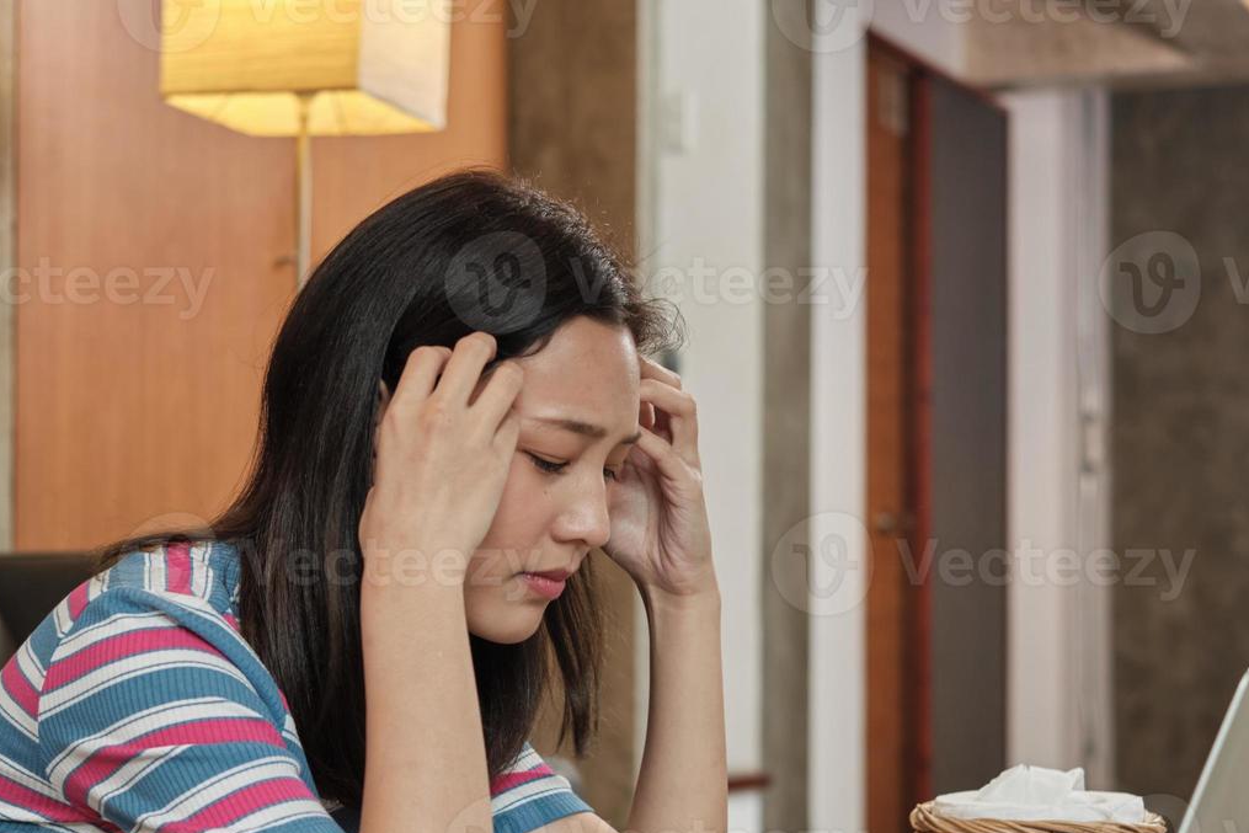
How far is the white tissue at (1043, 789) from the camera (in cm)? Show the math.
Opposite edges: (935, 799), (1144, 801)
Physical size: about 12.9 cm
Size in the image = sqrt((1144 - 935)^2 + (801 - 799)^2) = 209 px
Focal length: about 2010 px
Depth = focal length * physical size / size in the image = 2010 * 12.9 / 209 = 124.1 cm
